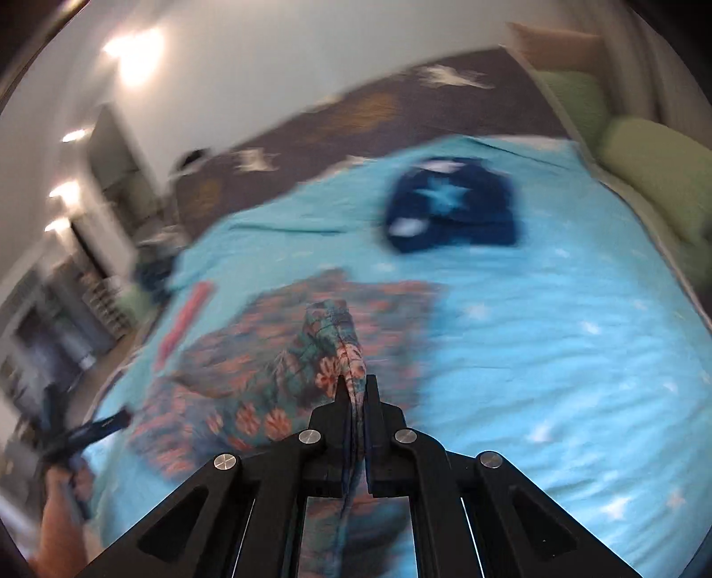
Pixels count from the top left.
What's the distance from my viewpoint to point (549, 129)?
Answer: Maybe 0.571 metres.
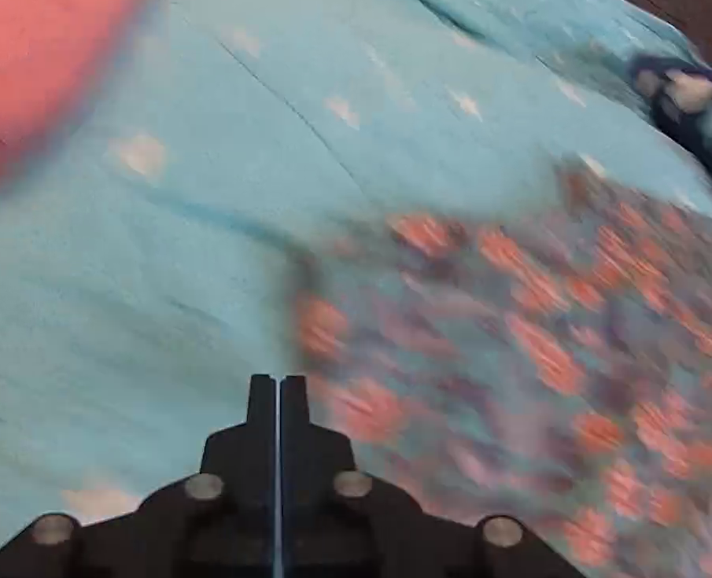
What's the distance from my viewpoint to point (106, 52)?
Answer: Maybe 0.236 metres.
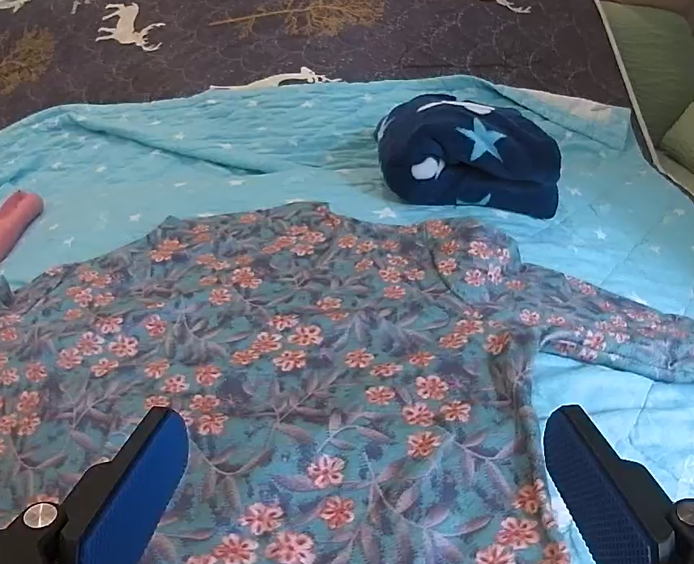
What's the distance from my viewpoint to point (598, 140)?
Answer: Maybe 0.928 metres.
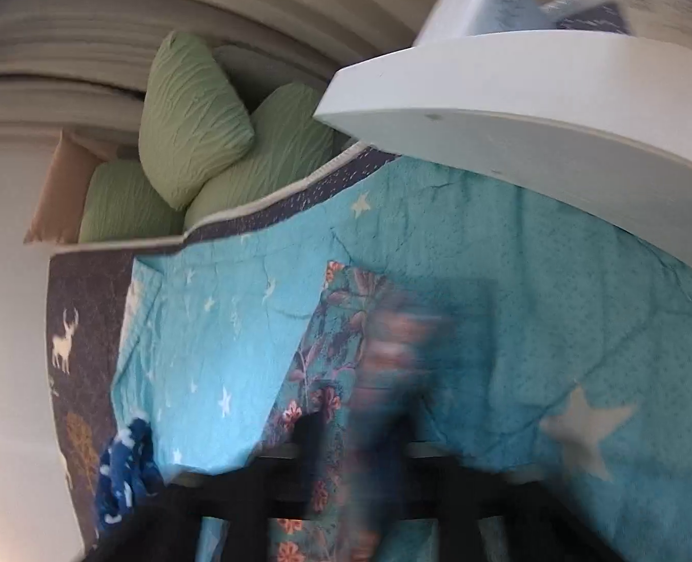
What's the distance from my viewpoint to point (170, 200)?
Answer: Maybe 0.750 metres.
